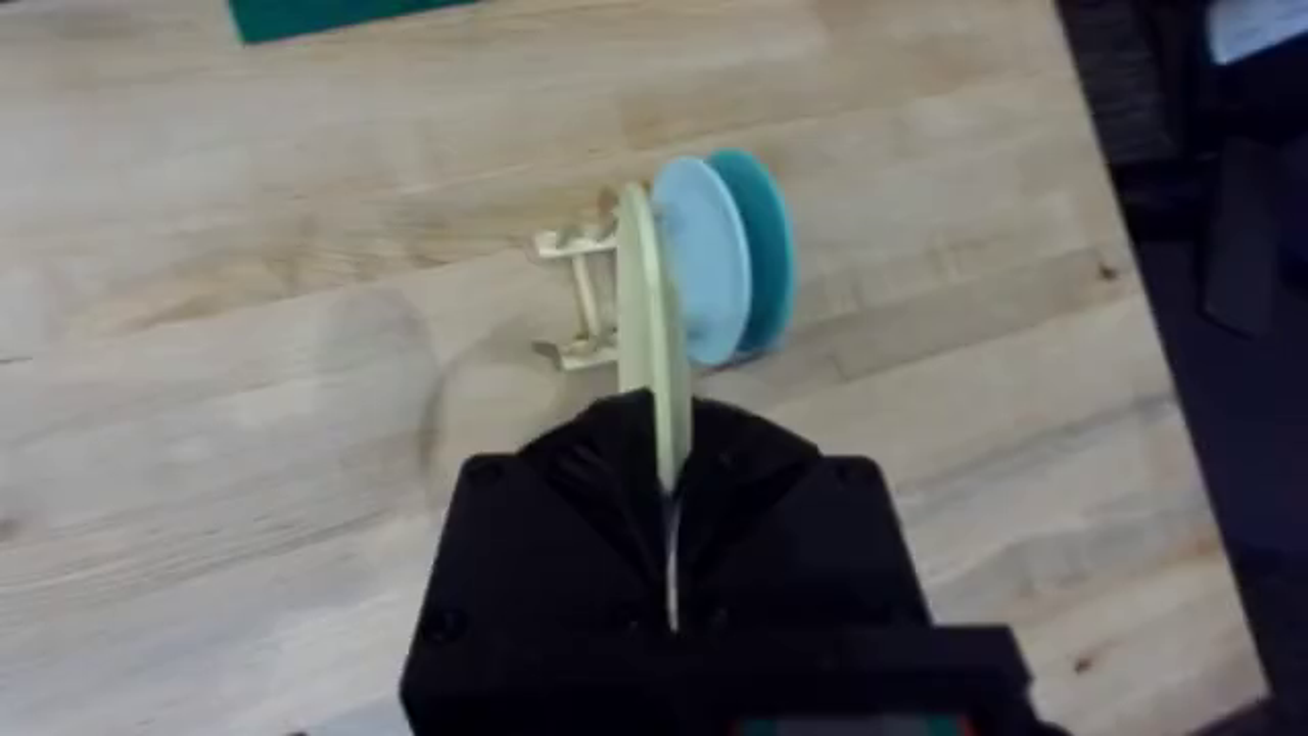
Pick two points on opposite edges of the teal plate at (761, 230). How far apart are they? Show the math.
Actual size ≈ 10.5 cm
Opposite edges: (742, 151), (772, 347)
Size in pixels = √((772 - 742)² + (347 - 151)²) = 198 px
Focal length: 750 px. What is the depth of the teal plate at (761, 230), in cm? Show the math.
Depth = focal length × actual size / size in pixels = 750 × 10.5 / 198 = 39.8 cm
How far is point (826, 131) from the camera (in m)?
0.523
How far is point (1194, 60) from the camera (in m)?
1.805
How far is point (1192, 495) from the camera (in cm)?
56.6
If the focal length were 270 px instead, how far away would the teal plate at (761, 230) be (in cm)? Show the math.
Depth = focal length × actual size / size in pixels = 270 × 10.5 / 198 = 14.3 cm
